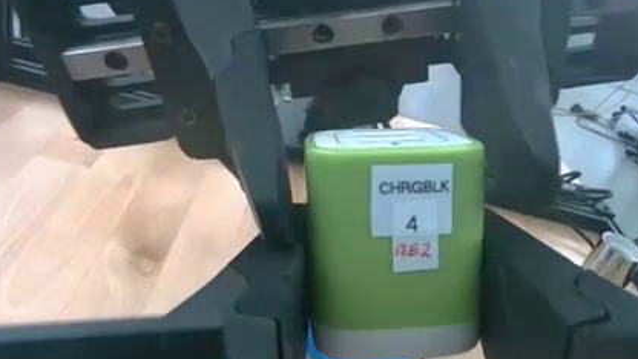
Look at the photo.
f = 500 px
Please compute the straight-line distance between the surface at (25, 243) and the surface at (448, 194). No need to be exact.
0.37 m

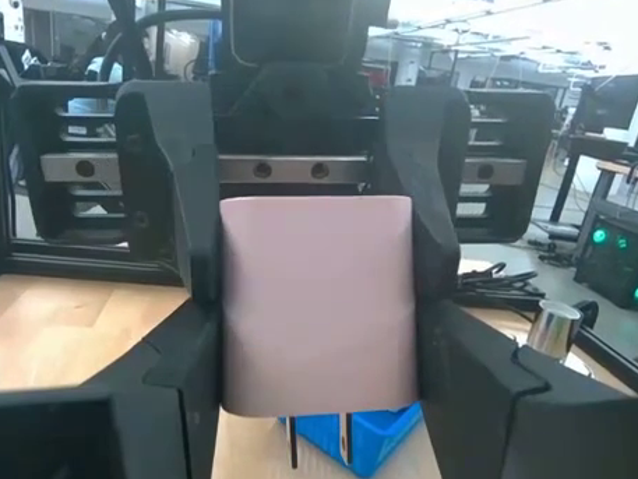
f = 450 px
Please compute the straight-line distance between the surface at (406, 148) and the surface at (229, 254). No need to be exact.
0.07 m

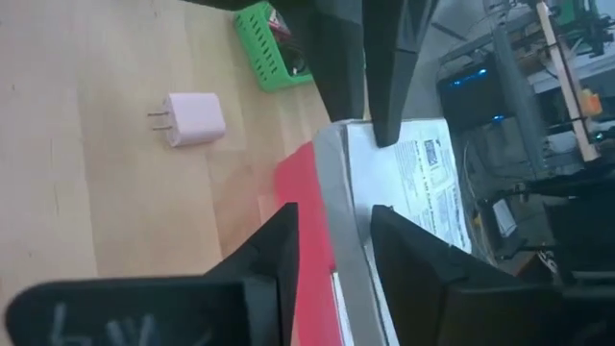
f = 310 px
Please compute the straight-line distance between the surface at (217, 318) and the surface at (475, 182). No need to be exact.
3.13 m

